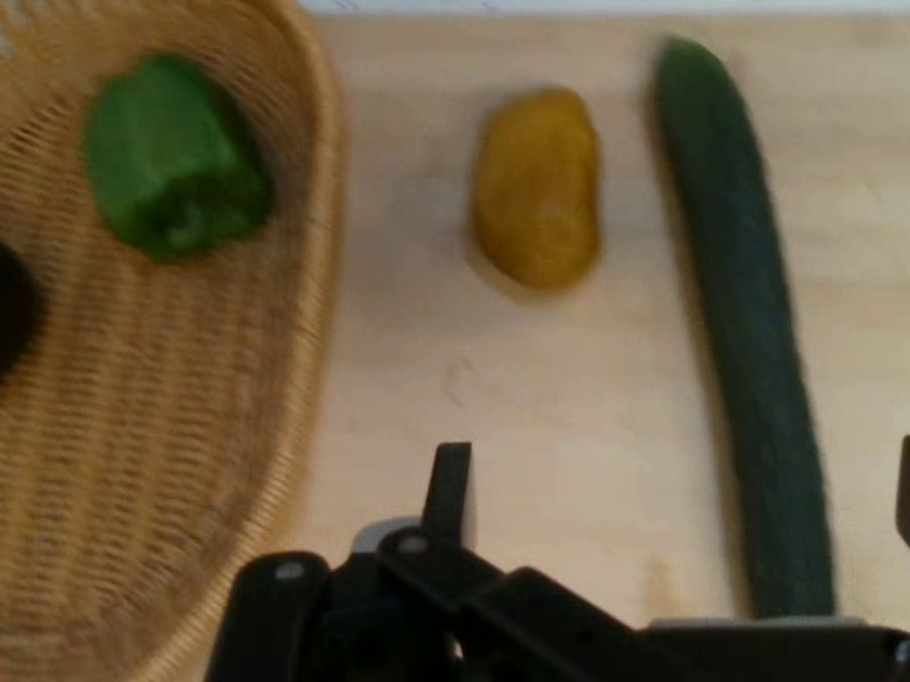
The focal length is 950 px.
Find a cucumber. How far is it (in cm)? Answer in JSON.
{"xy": [704, 126], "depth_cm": 42.4}
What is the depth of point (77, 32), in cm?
47.1
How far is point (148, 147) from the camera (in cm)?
39.1
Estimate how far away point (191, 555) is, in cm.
39.5
